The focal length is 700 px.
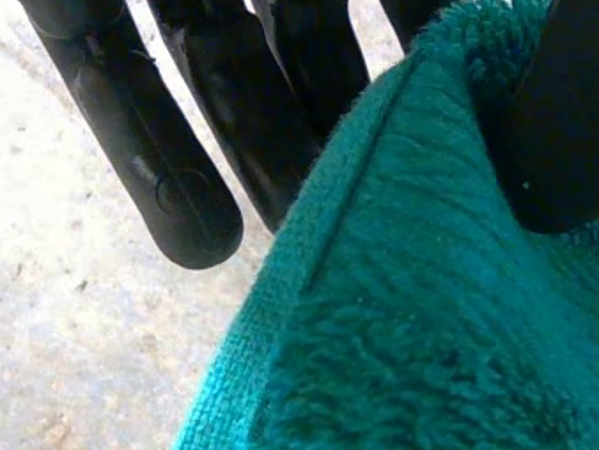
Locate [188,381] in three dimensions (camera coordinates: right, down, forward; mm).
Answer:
(-106, 154, 692)

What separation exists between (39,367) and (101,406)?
6.8cm

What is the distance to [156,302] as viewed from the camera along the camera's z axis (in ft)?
2.325

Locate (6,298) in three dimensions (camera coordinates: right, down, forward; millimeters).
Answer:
(-275, 71, 693)

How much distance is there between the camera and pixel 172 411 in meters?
0.683

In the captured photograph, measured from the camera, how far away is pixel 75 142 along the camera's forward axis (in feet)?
2.428

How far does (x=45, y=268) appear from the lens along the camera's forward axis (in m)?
0.704

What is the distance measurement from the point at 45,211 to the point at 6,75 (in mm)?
150

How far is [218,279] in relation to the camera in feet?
2.370

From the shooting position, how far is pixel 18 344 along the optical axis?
0.684 m

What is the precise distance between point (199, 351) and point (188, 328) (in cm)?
2.5

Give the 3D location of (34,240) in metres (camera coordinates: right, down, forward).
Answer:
(-0.255, 0.016, 0.710)

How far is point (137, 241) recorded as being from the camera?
2.368 feet

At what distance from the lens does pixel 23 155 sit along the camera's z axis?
2.395ft

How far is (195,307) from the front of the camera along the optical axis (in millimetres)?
712
